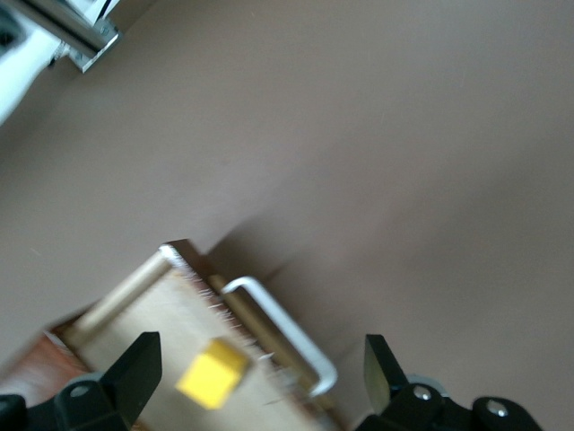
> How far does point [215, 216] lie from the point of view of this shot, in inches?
21.9 inches
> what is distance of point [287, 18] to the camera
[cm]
53.4 centimeters
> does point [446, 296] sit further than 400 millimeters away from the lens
Yes
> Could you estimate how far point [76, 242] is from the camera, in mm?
578 millimeters
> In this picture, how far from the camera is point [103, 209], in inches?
22.5 inches
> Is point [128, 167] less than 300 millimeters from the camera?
No
